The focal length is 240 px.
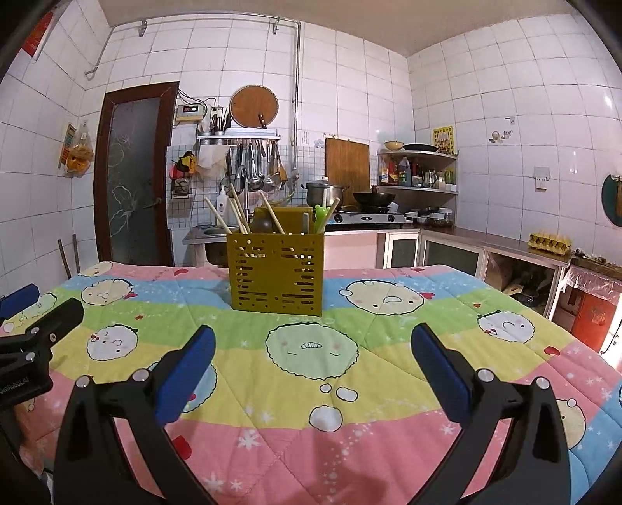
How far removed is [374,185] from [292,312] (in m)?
1.955

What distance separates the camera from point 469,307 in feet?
1.120

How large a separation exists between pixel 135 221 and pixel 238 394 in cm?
174.3

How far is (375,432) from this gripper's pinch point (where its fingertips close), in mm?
125

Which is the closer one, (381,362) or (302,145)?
(381,362)

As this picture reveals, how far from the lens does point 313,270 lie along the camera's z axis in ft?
1.195

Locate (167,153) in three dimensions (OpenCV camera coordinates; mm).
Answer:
(-1025, -725, 1368)

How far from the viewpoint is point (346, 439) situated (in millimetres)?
150

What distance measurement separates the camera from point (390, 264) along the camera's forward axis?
5.217ft

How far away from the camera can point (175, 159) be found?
140.3 cm

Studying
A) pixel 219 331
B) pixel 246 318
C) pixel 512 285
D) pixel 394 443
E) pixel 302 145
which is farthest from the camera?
pixel 302 145

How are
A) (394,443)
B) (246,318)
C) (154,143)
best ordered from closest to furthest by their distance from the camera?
(394,443)
(246,318)
(154,143)

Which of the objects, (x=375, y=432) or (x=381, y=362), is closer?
(x=375, y=432)

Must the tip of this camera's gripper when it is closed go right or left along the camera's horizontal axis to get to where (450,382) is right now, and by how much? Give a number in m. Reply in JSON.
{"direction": "right", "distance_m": 0.049}

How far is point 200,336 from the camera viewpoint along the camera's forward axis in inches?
3.90

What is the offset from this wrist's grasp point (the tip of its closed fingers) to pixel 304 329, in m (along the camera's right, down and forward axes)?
(-0.011, 0.067, 0.195)

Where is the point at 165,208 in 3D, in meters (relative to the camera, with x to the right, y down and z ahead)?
(-1.046, -0.331, 1.459)

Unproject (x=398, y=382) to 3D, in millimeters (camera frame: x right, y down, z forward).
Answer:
(90, 133, 213)

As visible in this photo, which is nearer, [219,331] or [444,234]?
[219,331]

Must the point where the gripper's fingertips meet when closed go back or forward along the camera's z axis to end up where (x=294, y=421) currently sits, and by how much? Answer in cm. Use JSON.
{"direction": "forward", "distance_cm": 4.1}

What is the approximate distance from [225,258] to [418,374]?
3.836 feet

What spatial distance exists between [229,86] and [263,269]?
175.9cm

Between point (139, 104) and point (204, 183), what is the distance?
898 millimetres

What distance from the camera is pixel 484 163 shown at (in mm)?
1509

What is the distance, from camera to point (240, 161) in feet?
5.034

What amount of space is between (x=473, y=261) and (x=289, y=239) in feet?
4.417

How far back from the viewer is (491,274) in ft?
3.795
